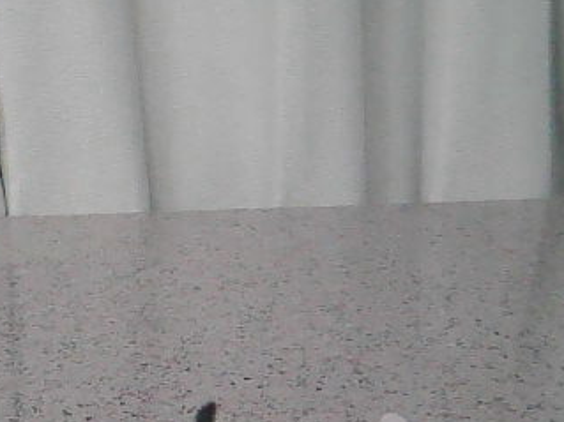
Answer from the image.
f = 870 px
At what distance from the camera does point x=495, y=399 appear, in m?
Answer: Roughly 0.366 m.
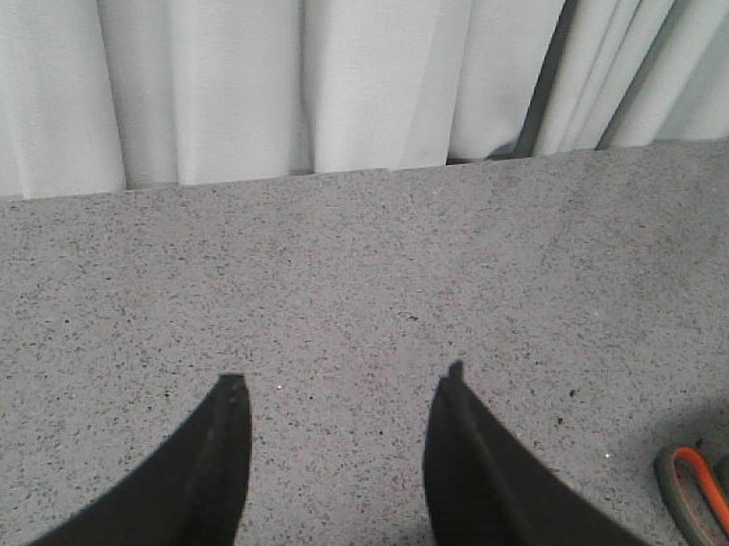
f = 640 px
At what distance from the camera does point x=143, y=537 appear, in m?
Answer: Roughly 0.066 m.
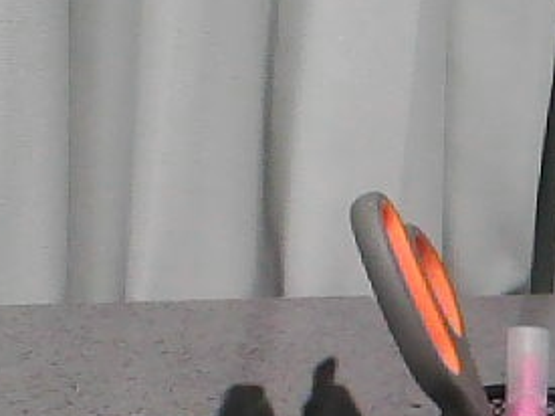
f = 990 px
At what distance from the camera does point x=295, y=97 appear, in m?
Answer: Roughly 0.676 m.
